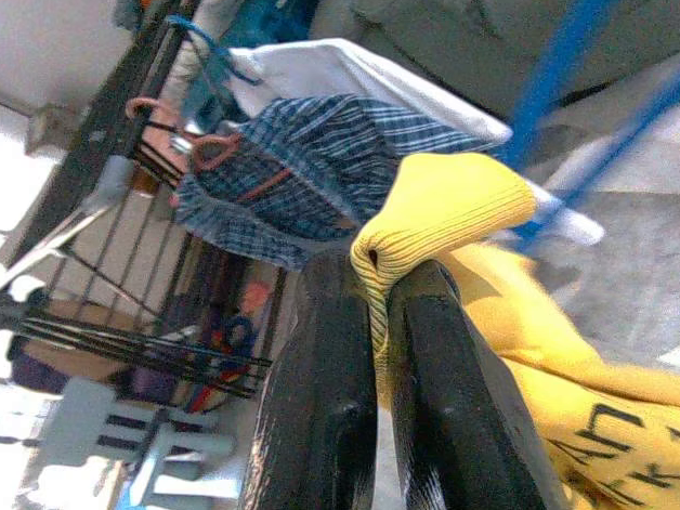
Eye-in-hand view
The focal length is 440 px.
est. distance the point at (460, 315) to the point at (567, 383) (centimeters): 6.0
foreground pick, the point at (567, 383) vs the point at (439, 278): point at (439, 278)
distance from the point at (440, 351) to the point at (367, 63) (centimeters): 49.9
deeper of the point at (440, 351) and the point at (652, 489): point at (652, 489)
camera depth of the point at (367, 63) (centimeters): 50.3
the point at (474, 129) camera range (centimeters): 52.2
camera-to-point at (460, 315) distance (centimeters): 6.9
